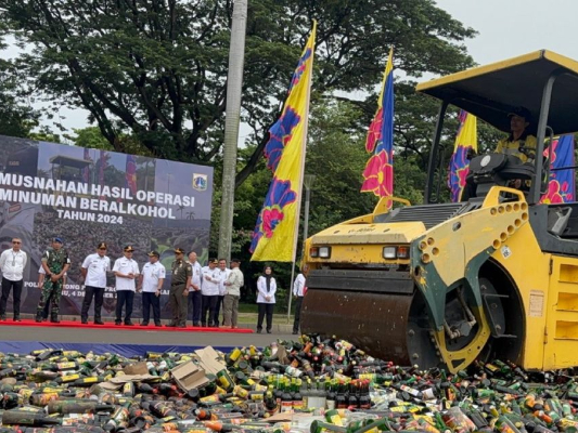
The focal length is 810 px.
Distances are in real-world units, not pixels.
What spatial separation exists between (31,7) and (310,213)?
39.1 ft

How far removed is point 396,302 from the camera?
22.1 feet

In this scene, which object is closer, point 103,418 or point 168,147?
point 103,418

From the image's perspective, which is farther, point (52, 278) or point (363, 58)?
point (363, 58)

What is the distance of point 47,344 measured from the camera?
9.75 m

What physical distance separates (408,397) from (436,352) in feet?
3.18

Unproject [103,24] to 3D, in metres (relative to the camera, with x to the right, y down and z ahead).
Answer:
(-6.29, -6.53, 27.39)

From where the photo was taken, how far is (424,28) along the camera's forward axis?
2973 cm

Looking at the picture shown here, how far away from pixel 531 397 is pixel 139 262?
504 inches

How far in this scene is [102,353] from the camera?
32.1 ft

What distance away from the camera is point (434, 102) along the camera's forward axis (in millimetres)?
29558

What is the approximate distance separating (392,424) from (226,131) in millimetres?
14817

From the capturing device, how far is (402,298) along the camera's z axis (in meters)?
6.70

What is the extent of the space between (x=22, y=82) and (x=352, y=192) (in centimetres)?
1210

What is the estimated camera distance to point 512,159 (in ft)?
25.4

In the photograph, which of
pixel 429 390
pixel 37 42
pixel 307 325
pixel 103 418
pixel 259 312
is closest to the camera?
pixel 103 418

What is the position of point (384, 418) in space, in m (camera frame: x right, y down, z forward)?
(0.57, 1.21, 4.83)

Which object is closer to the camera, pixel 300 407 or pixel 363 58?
pixel 300 407

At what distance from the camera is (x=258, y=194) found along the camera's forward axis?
106ft

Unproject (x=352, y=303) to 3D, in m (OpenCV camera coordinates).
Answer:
(0.57, 0.78, 7.23)

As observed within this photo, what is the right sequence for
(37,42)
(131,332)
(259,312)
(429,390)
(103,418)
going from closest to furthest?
(103,418) < (429,390) < (131,332) < (259,312) < (37,42)

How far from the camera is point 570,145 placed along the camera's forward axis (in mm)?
19389

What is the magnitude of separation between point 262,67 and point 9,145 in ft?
42.5
